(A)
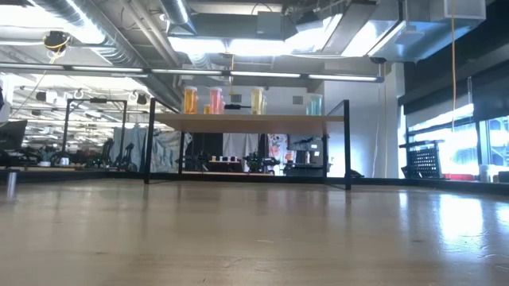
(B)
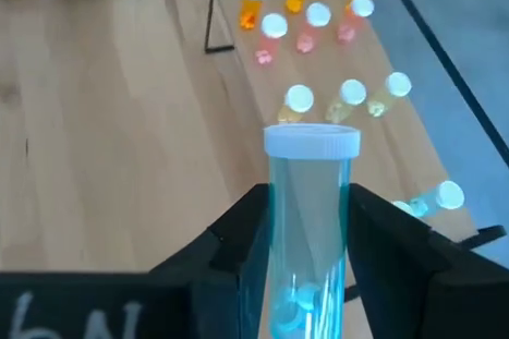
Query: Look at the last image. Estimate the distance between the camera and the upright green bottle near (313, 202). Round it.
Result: 10 centimetres
